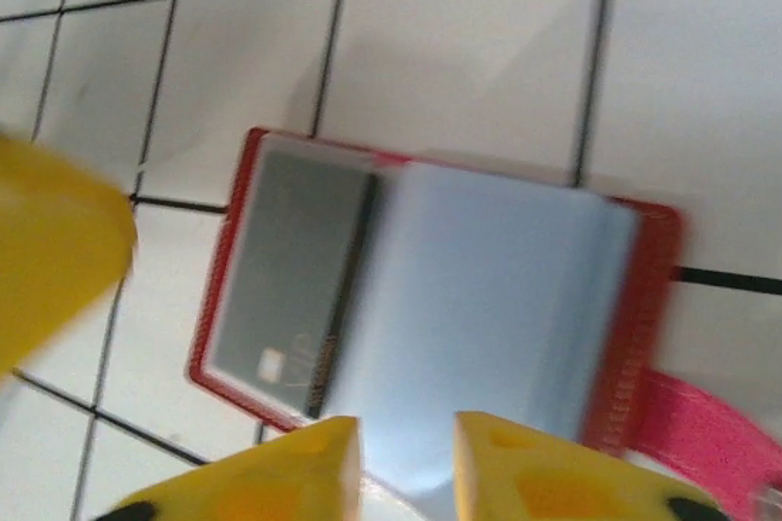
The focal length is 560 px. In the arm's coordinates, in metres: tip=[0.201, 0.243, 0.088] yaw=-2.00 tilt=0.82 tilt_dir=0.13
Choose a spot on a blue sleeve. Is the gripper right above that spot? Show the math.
Blue sleeve: at (508, 316)
Spot straight below the gripper: (531, 407)
Gap right in the picture: about -0.005 m
Gap up in the picture: about 0.024 m
Picture right, in the arm's axes = (cos(yaw), sin(yaw)) = (cos(-2.00), sin(-2.00)) = (-0.416, -0.909)
Picture up, in the arm's axes = (-sin(yaw), cos(yaw)) = (0.909, -0.416)
Move = gap right * picture right + gap up * picture up = -0.005 * (-0.416, -0.909) + 0.024 * (0.909, -0.416) = (0.024, -0.005) m
Goal = tip + move = (0.201, 0.243) + (0.024, -0.005) = (0.225, 0.238) m
Distance to move = sqrt(0.024^2 + (-0.005)^2) = 0.025 m
Lined up (within 0.02 m)? 0.025 >= 0.02, so no
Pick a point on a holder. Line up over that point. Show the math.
Holder: at (451, 295)
Spot straight below the gripper: (531, 407)
Gap right in the picture: about -0.022 m
Gap up in the picture: about 0.032 m
Picture right, in the arm's axes = (cos(yaw), sin(yaw)) = (cos(-2.00), sin(-2.00)) = (-0.416, -0.909)
Picture up, in the arm's axes = (-sin(yaw), cos(yaw)) = (0.909, -0.416)
Move = gap right * picture right + gap up * picture up = -0.022 * (-0.416, -0.909) + 0.032 * (0.909, -0.416) = (0.038, 0.007) m
Goal = tip + move = (0.201, 0.243) + (0.038, 0.007) = (0.239, 0.250) m
Distance to move = sqrt(0.038^2 + 0.007^2) = 0.039 m
Lined up before moving (within 0.02 m)? 0.039 >= 0.02, so no
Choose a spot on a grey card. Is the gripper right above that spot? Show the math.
Grey card: at (286, 281)
Spot straight below the gripper: (531, 407)
Gap right in the picture: about -0.085 m
Gap up in the picture: about 0.041 m
Picture right, in the arm's axes = (cos(yaw), sin(yaw)) = (cos(-2.00), sin(-2.00)) = (-0.416, -0.909)
Picture up, in the arm's axes = (-sin(yaw), cos(yaw)) = (0.909, -0.416)
Move = gap right * picture right + gap up * picture up = -0.085 * (-0.416, -0.909) + 0.041 * (0.909, -0.416) = (0.073, 0.060) m
Goal = tip + move = (0.201, 0.243) + (0.073, 0.060) = (0.274, 0.303) m
Distance to move = sqrt(0.073^2 + 0.060^2) = 0.094 m
Lined up (within 0.02 m)? 0.094 >= 0.02, so no
